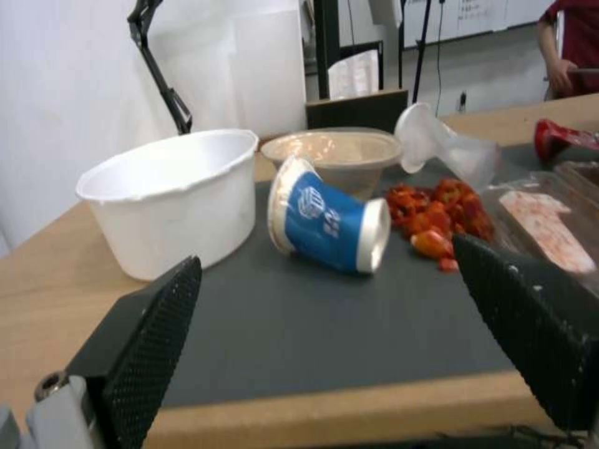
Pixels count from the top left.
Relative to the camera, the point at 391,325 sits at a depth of 26.1 cm.
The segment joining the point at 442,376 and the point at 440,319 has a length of 5.0 cm.
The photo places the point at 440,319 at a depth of 25.8 cm.
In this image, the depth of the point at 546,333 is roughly 7.4 cm.
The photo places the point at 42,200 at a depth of 90.1 cm.
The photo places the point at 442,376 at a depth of 21.7 cm.
